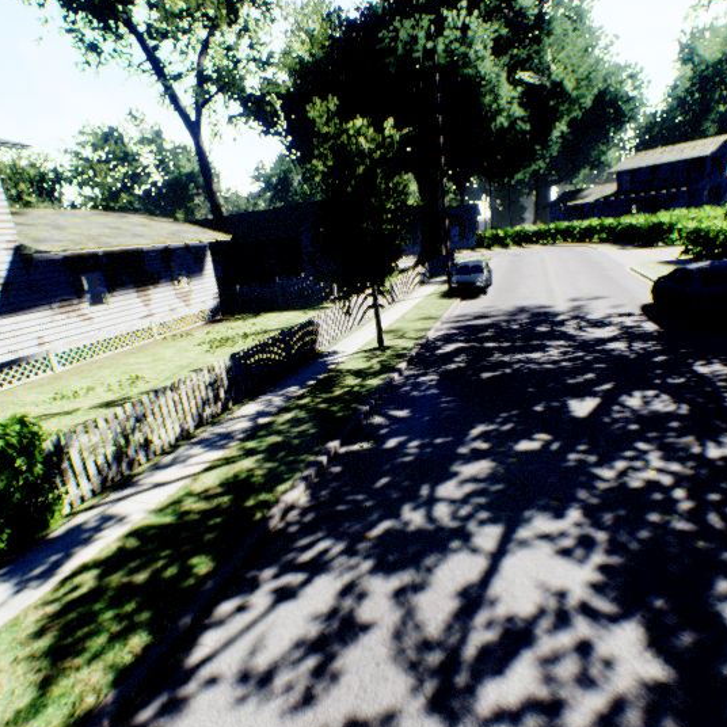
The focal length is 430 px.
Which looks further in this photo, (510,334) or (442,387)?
(510,334)

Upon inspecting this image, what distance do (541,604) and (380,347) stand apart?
10539mm

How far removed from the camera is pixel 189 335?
21.5 metres

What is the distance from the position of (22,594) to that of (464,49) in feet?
114

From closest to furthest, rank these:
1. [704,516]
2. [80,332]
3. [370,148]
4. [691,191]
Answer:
[704,516] < [370,148] < [80,332] < [691,191]

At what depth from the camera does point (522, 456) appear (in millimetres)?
7150

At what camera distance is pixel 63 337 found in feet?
55.9

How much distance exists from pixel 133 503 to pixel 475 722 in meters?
5.78

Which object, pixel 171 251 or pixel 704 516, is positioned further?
pixel 171 251

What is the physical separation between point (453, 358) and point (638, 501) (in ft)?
24.0

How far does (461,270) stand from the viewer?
23.4 meters

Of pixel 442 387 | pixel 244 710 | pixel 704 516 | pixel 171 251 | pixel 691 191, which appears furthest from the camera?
pixel 691 191

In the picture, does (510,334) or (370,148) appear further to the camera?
(510,334)

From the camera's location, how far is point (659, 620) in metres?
4.12

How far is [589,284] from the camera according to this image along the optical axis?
22.1m

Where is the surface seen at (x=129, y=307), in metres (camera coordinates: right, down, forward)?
(-10.73, -2.60, 19.85)

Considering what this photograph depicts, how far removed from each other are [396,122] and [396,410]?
94.5ft

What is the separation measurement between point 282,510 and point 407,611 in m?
2.48

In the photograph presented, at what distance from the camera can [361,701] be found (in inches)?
148

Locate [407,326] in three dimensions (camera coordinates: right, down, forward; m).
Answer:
(1.75, -1.49, 17.20)

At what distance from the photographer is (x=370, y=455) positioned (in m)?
7.83

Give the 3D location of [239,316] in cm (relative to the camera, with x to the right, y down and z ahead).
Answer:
(-735, -279, 2566)

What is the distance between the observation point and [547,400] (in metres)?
9.11
